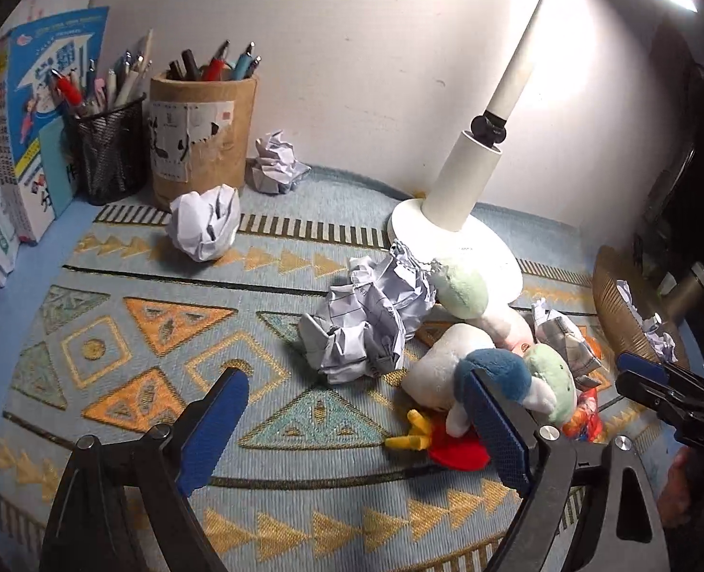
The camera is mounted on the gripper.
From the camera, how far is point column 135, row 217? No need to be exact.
The scene depth at point column 135, row 217 is 21 cm.

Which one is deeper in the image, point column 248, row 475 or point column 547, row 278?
Measured from the camera, the farther of point column 547, row 278 and point column 248, row 475 is point column 547, row 278.

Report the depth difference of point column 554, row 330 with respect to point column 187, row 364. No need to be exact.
Point column 554, row 330 sits deeper in the scene than point column 187, row 364, by 4 cm.

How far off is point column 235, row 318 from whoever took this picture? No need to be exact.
From where the picture was taken, point column 235, row 318 is about 18 cm away.

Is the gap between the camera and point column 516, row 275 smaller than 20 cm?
No.

